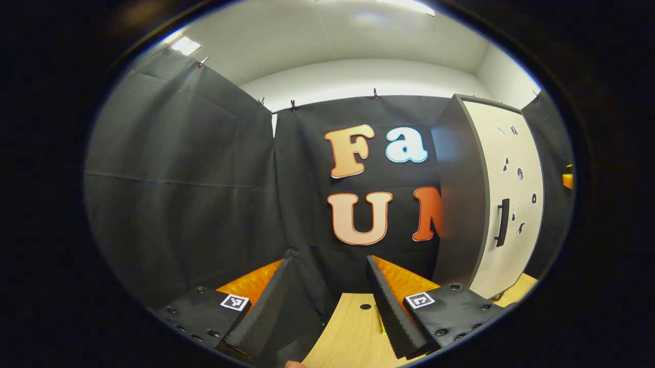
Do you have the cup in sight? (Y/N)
N
Depth to point x=367, y=90, please. Give it in millimeters.
about 911 mm
